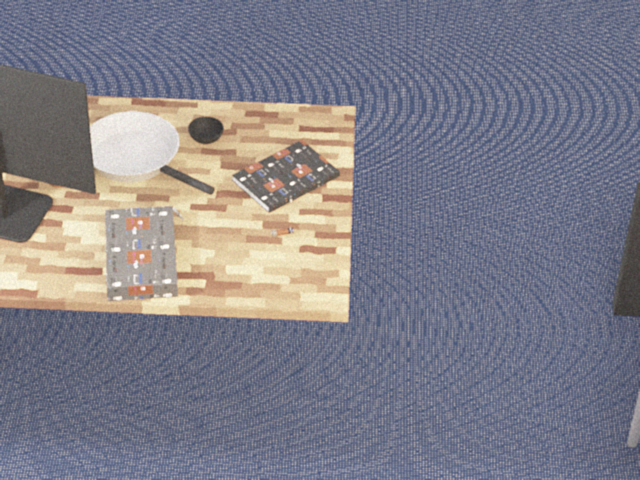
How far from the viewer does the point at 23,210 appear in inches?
153.32

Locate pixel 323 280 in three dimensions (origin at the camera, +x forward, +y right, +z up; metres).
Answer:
(3.762, 0.008, -0.093)

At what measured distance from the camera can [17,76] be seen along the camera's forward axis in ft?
11.74

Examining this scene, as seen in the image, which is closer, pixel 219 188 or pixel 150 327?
pixel 219 188

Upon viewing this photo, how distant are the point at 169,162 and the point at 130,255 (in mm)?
383

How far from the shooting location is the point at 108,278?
12.100 feet

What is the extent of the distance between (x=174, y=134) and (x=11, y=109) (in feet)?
1.72

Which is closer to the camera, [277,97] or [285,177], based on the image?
[285,177]

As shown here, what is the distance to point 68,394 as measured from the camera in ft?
15.21

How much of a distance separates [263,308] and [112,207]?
0.49 meters

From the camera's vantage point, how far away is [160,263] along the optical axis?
3726mm

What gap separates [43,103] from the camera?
3.61 metres

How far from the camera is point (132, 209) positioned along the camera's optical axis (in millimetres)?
3854

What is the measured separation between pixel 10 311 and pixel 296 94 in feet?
4.40

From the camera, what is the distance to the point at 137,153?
4.06m

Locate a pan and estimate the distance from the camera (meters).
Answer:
(137, 149), 4.072 meters

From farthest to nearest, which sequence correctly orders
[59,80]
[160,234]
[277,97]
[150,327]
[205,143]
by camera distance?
[277,97], [150,327], [205,143], [160,234], [59,80]

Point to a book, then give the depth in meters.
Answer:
(285, 176), 3.992 meters

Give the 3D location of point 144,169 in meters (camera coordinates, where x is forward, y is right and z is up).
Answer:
(4.018, -0.430, 0.173)
